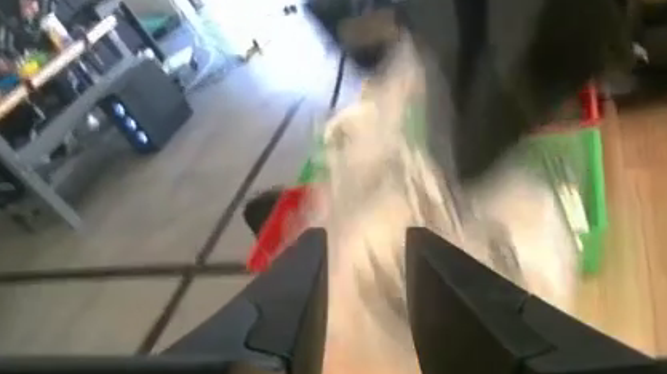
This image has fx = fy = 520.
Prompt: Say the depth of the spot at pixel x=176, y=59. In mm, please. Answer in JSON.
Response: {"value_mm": 4532}

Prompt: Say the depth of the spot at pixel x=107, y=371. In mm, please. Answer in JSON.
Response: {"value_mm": 35}

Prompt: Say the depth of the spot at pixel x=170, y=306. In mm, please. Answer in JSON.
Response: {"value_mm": 2141}

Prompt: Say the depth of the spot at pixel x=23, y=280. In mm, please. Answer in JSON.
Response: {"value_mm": 3026}

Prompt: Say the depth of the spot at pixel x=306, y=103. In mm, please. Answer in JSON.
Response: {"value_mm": 3011}

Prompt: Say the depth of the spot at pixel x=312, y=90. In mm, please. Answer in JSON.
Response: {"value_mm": 3118}

